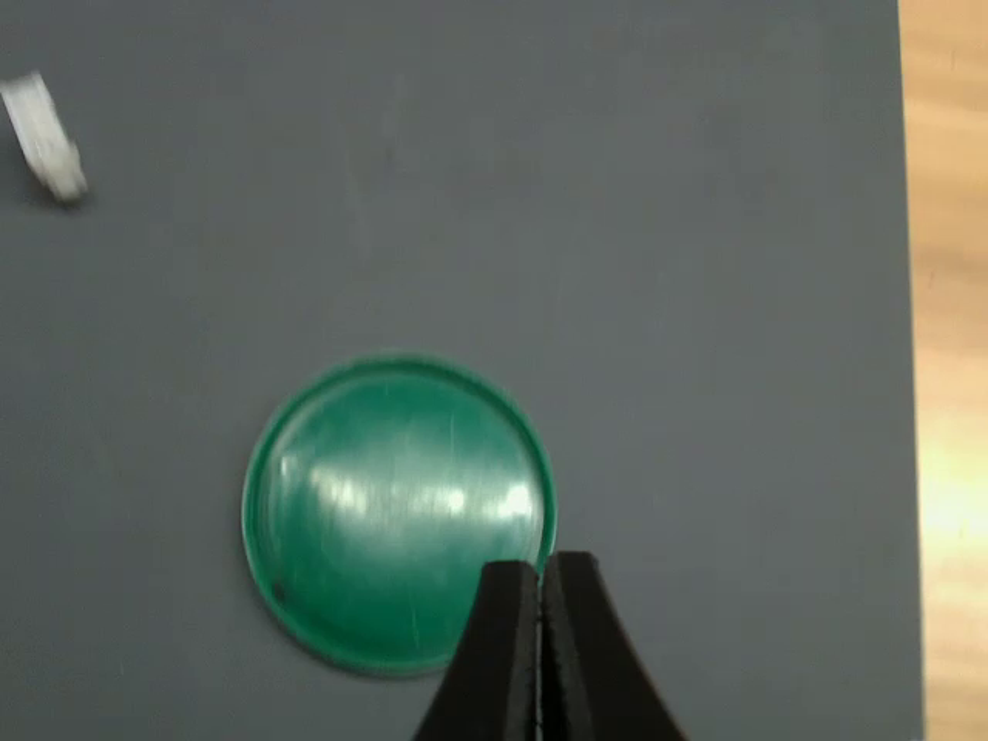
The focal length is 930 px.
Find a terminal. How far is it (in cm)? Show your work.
Position in the image: (42, 141)
Opposite edges: (20, 148), (65, 131)
Size in pixels = sqrt((65 - 20)^2 + (148 - 131)^2) = 48 px
Actual size: about 1.3 cm
Depth = focal length * actual size / size in pixels = 930 * 1.3 / 48 = 25.2 cm
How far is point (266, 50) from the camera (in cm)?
31.2
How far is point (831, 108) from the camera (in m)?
0.330
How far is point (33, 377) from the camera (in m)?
0.270
